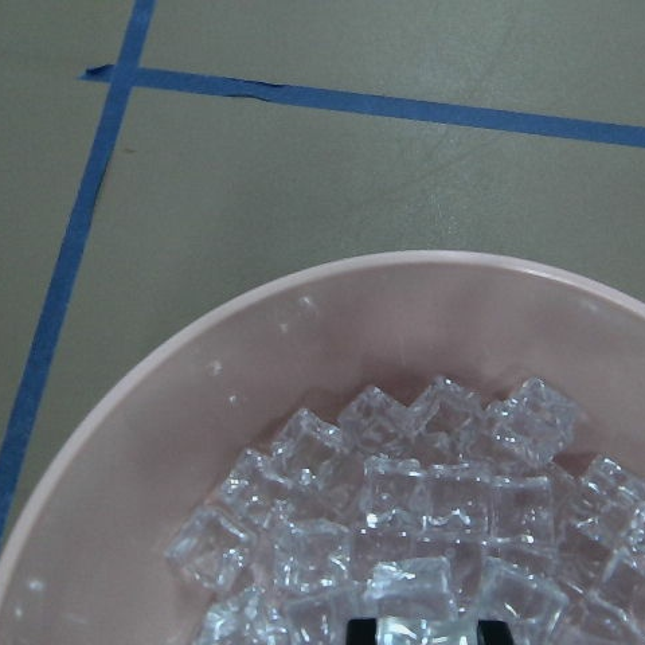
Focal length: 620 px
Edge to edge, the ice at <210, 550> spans 2.3 cm.
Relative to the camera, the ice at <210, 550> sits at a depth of 19.4 cm.
